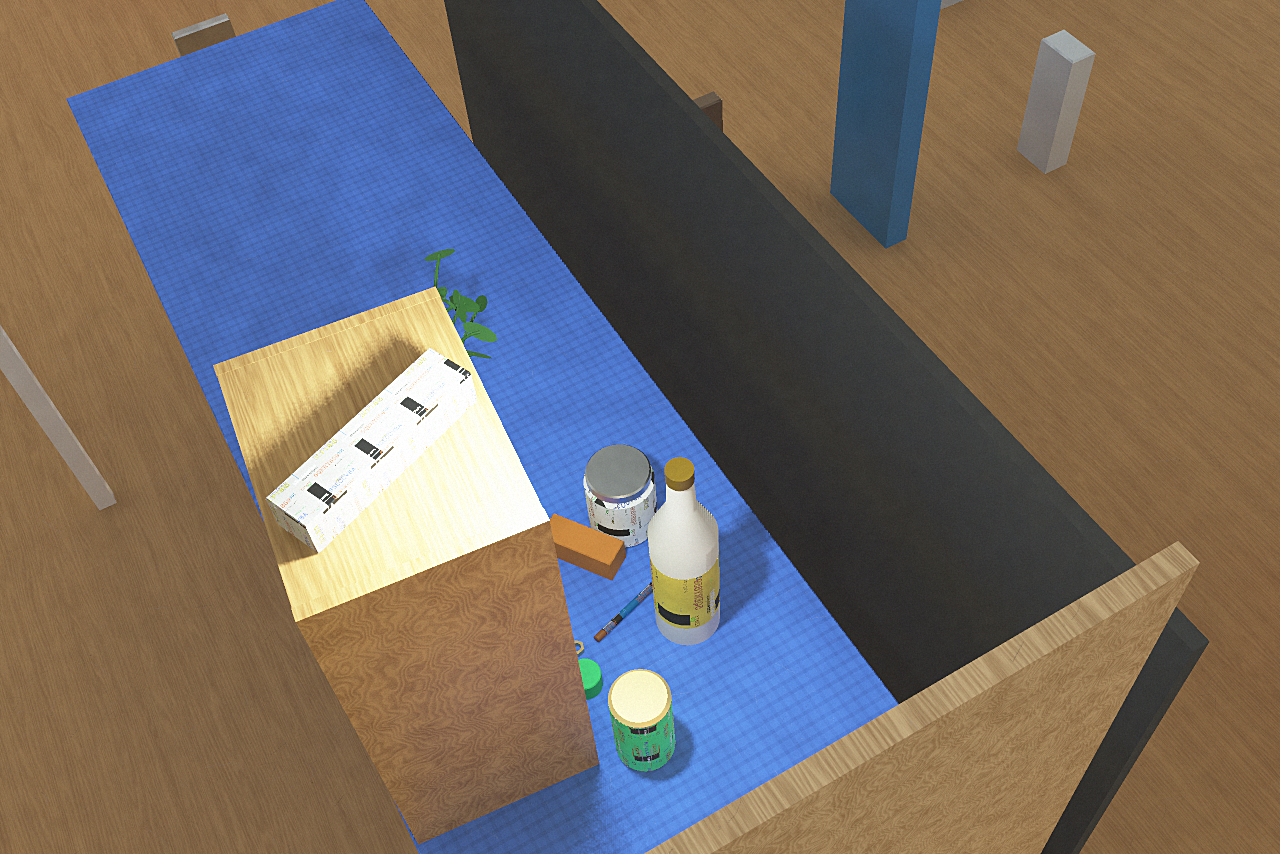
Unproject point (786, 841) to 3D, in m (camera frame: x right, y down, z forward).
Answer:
(0.093, 0.263, 0.828)

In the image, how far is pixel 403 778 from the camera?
1.26 metres

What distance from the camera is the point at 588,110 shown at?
200.2 cm

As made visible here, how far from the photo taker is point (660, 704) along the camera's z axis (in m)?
1.34

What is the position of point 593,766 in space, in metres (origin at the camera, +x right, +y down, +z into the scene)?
(-0.051, 0.373, 1.433)

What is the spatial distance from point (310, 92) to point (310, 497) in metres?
1.34

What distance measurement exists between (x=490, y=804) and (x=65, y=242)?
8.195 ft

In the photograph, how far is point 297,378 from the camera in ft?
3.77

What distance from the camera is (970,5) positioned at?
3.71m

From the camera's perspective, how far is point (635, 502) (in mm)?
1529

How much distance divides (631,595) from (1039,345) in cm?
170.2

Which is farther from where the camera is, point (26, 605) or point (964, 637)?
point (26, 605)

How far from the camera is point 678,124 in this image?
1.71 metres

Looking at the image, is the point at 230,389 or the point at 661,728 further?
the point at 661,728

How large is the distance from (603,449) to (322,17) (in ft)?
3.86

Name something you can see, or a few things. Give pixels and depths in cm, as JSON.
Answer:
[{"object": "block", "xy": [587, 547], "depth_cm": 156.0}, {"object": "pen", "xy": [624, 613], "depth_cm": 153.6}]

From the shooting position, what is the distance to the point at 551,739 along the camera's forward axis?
4.394ft

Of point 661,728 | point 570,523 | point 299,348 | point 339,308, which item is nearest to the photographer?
point 299,348
